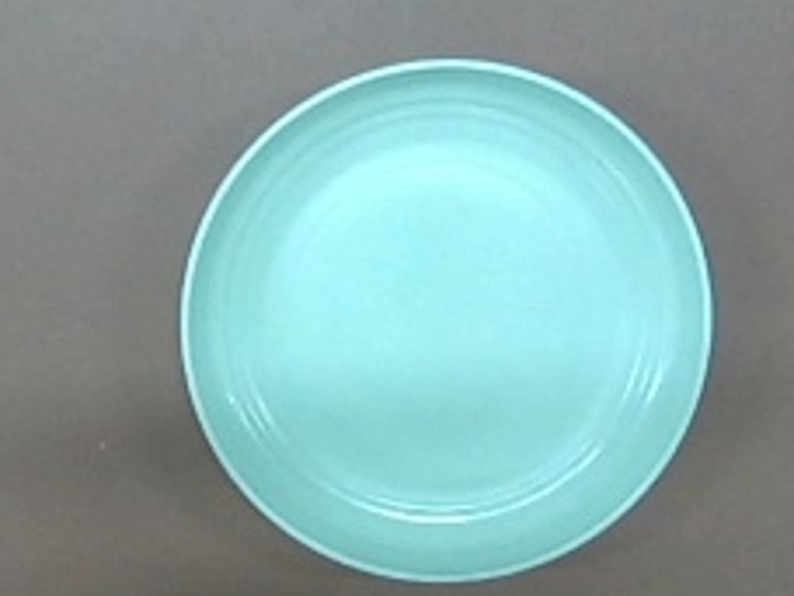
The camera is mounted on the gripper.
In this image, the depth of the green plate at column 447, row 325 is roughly 52.1 cm.
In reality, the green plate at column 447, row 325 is 19.7 cm wide.
